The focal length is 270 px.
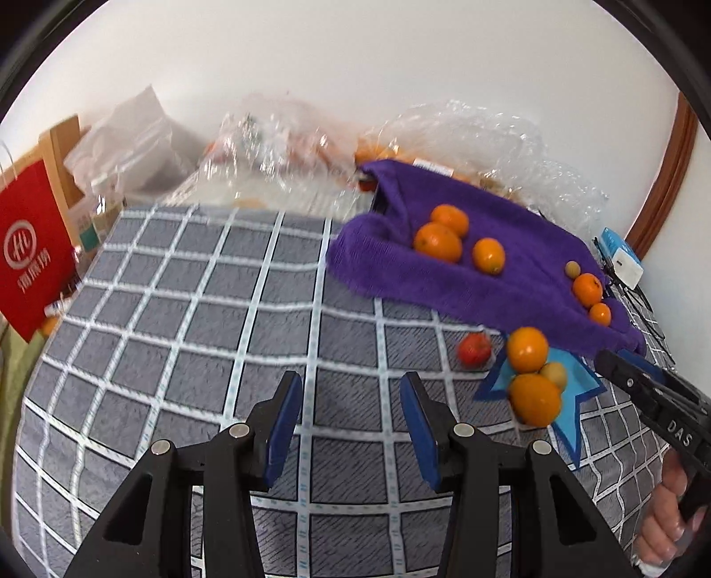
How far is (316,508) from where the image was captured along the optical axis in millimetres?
98

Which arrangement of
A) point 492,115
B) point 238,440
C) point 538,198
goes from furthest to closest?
point 538,198, point 492,115, point 238,440

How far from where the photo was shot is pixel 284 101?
0.27m

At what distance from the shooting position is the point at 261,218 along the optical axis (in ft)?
0.72

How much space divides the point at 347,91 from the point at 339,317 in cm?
39.1

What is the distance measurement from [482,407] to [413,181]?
268mm

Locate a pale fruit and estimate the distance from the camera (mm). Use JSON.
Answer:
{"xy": [555, 376], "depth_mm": 146}

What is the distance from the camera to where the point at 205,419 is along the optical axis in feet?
0.39

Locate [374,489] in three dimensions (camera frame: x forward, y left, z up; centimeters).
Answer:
(10.9, -1.1, -8.6)

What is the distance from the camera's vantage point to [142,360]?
127 mm

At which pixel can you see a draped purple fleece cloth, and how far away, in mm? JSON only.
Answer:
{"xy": [511, 267], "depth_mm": 249}

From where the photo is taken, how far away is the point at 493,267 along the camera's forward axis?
0.21 m

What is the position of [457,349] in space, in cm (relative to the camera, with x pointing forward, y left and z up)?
(17.4, -7.2, -2.8)

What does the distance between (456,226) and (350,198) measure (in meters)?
0.11

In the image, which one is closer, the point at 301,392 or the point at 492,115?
the point at 301,392

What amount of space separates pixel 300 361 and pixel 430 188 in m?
0.27

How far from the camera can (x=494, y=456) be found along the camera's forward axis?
0.06m

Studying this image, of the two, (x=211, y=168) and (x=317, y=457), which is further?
(x=211, y=168)

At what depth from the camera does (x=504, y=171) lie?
349 mm

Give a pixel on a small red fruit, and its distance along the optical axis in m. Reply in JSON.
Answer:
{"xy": [474, 350], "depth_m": 0.158}
